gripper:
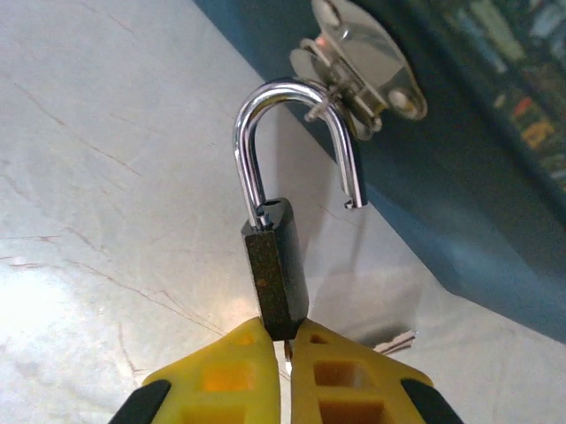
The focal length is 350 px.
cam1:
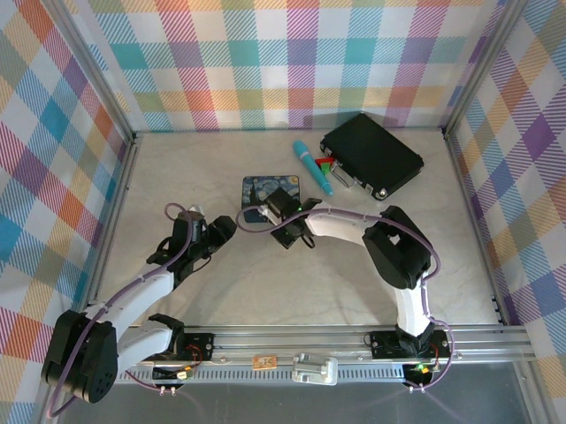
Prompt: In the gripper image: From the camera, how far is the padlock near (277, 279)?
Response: I'd estimate 8.0 centimetres.

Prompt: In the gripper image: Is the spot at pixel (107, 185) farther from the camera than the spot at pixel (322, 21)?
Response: Yep

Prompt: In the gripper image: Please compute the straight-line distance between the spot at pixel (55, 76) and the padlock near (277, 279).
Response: The distance is about 8.9 centimetres.

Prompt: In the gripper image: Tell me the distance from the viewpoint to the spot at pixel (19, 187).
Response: Close to 10.3 centimetres.

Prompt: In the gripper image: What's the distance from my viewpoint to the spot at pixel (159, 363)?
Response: Depth: 11.1 centimetres.

